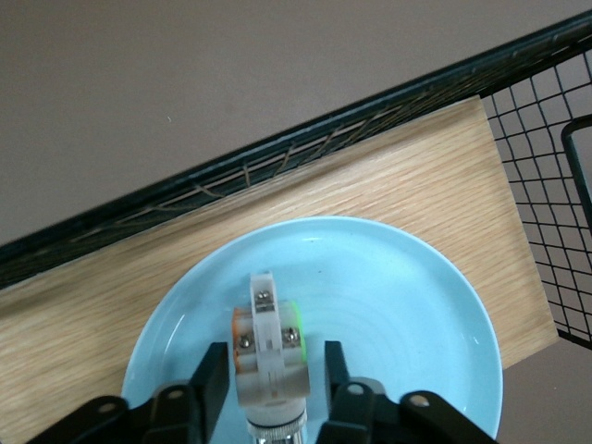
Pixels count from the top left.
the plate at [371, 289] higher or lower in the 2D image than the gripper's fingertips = higher
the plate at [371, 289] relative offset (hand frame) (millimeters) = right by 48, up by 28, forward by 23
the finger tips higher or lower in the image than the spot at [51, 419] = higher
